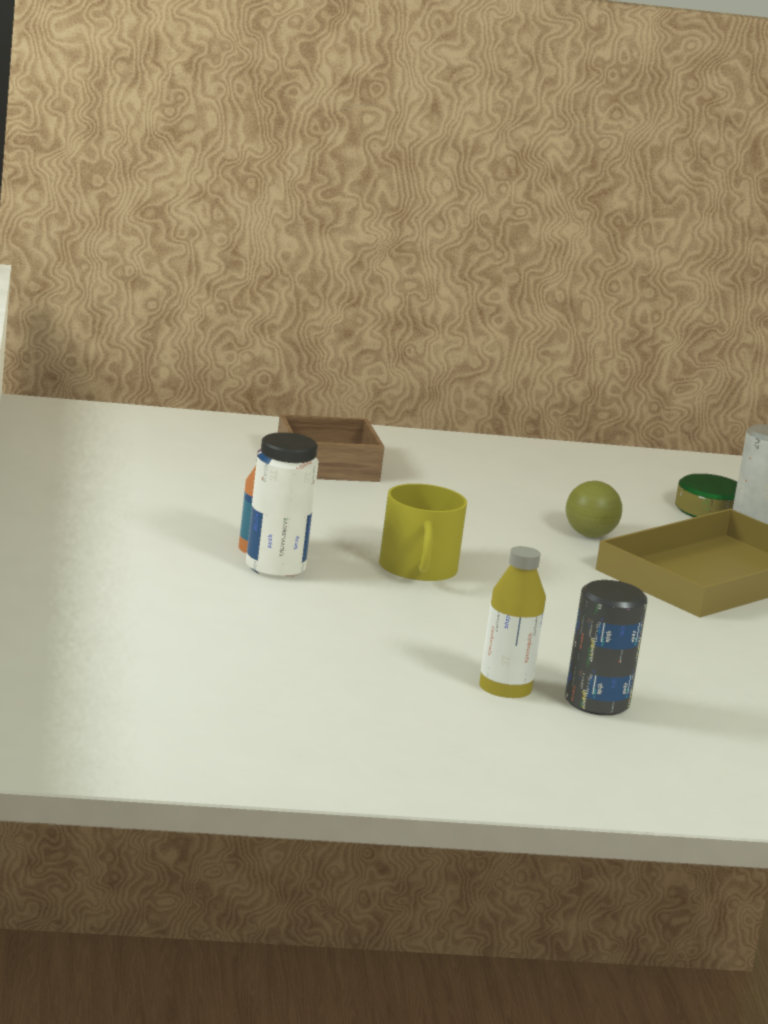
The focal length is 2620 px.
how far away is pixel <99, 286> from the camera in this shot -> Close to 336 cm.
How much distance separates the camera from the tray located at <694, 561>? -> I'd say 303 cm.
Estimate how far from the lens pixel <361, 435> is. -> The depth is 325 cm.
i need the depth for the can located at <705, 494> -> Depth: 317 cm.
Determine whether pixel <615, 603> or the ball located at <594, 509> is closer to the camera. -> It's pixel <615, 603>.
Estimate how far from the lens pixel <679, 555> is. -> Looks like 305 cm.
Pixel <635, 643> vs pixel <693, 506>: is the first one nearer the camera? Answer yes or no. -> Yes
